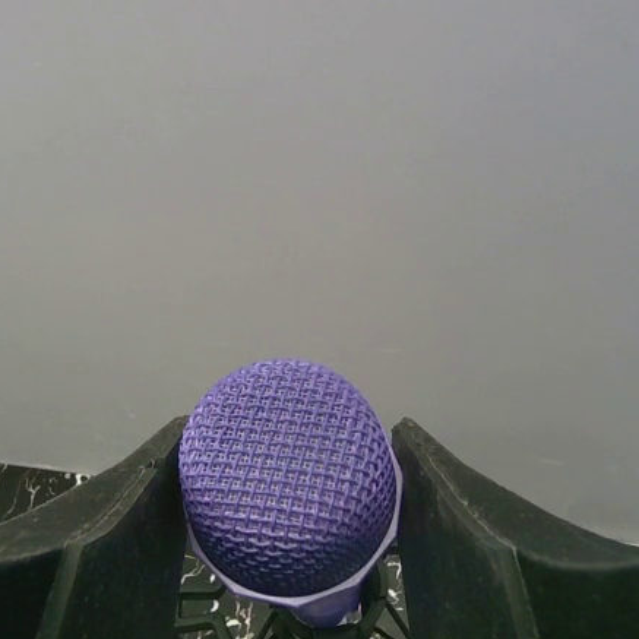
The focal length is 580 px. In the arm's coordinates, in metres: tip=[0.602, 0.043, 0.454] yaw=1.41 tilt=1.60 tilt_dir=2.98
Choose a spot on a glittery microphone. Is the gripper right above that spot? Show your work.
Glittery microphone: pixel (288, 467)
Where the gripper would land: (294, 432)
Error right in the image ≈ 0.003 m
Error up in the image ≈ -0.028 m
Image right, in the arm's axes = (cos(yaw), sin(yaw)) = (cos(1.41), sin(1.41)) = (0.160, 0.987)
Image up, in the arm's axes = (-sin(yaw), cos(yaw)) = (-0.987, 0.160)
Move = error right × image right + error up × image up = 0.003 × (0.160, 0.987) + (-0.028) × (-0.987, 0.160) = (0.028, -0.002) m
Goal = tip + move = (0.602, 0.043) + (0.028, -0.002) = (0.630, 0.041) m
Length of the move = √(0.028² + (-0.002)²) = 0.028 m
Lined up (within 0.02 m)? 0.028 ≥ 0.02, so no
